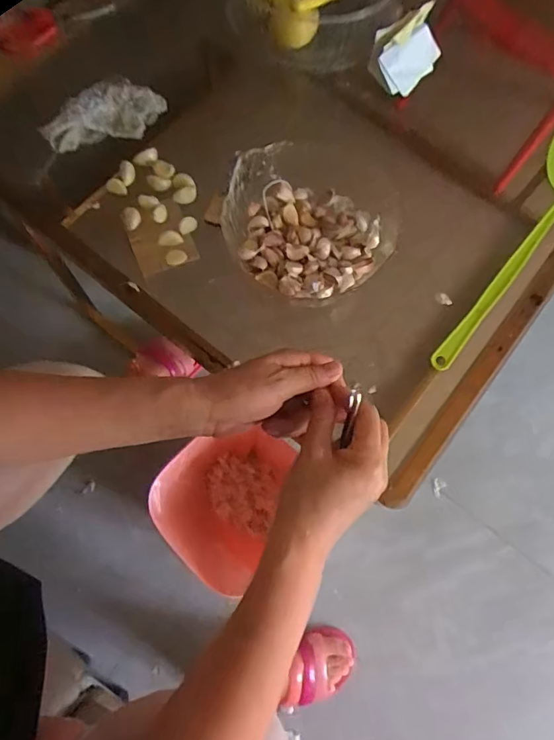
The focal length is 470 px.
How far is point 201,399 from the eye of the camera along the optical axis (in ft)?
1.196

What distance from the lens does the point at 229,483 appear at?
79.8cm

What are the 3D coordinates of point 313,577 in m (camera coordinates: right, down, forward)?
(0.026, 0.148, 0.338)

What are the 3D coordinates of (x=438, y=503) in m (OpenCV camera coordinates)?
(0.305, 0.251, 0.894)

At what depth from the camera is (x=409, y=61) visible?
62.9 cm

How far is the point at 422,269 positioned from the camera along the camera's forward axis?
104.1cm

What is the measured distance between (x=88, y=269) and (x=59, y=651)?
1.675ft

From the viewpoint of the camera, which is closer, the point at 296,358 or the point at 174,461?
the point at 296,358

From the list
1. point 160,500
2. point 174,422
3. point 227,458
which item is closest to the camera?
point 174,422

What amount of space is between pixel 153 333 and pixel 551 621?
90.9 centimetres

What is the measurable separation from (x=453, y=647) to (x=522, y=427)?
42.1cm

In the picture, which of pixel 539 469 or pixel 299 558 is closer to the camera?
pixel 299 558

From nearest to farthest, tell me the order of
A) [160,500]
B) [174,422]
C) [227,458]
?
[174,422] → [160,500] → [227,458]

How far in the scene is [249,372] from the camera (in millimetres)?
381

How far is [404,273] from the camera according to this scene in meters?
1.038

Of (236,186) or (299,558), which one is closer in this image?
(299,558)

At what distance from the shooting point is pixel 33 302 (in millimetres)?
1091

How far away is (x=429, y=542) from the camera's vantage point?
0.869 m

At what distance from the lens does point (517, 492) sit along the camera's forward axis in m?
0.908

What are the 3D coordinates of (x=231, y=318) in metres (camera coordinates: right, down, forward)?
(-0.105, -0.121, 1.104)

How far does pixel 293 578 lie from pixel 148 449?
1.942 ft

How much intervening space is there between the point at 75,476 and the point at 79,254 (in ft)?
1.469

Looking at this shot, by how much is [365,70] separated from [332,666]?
0.918 m
